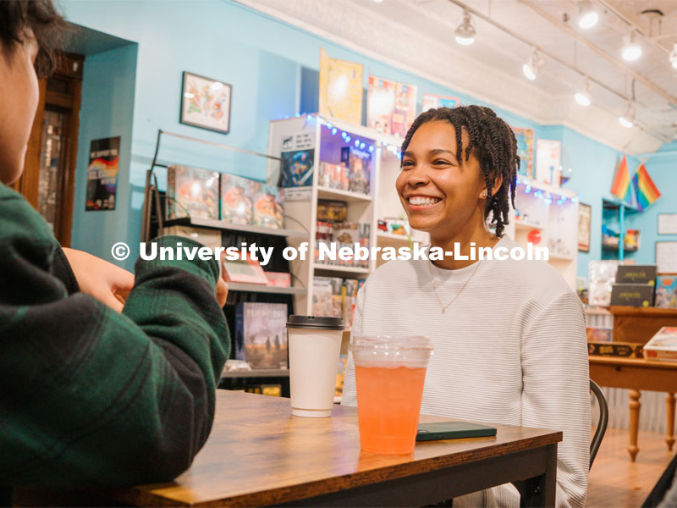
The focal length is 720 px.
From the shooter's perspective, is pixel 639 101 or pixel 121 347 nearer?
pixel 121 347

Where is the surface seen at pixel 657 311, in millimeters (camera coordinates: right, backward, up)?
(2177, -4952, -395)

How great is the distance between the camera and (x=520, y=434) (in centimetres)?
103

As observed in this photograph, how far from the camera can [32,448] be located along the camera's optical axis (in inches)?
23.5

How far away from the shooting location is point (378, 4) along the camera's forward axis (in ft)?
18.3

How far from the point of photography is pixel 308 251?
177 inches

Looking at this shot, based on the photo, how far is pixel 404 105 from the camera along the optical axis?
5467 millimetres

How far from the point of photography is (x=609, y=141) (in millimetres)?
9331

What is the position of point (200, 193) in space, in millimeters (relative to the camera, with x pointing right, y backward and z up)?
(-770, -4038, 339)

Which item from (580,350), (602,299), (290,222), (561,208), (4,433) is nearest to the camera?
(4,433)

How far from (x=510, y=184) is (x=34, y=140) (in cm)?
310

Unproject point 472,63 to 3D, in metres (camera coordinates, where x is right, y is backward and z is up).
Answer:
(1.27, -6.84, 1.80)

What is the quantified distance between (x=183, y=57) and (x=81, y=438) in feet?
13.2

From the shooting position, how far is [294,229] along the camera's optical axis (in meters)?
4.56

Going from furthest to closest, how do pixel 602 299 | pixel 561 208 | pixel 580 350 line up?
pixel 561 208, pixel 602 299, pixel 580 350

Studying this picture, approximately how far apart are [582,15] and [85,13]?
10.8 feet

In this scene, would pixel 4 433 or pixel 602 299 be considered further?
pixel 602 299

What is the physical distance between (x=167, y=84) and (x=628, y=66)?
521 centimetres

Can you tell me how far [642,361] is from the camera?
4024 mm

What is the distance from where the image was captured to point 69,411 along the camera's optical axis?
0.59 meters

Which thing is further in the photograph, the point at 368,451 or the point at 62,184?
the point at 62,184

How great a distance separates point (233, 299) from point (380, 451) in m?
3.54

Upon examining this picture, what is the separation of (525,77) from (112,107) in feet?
15.6
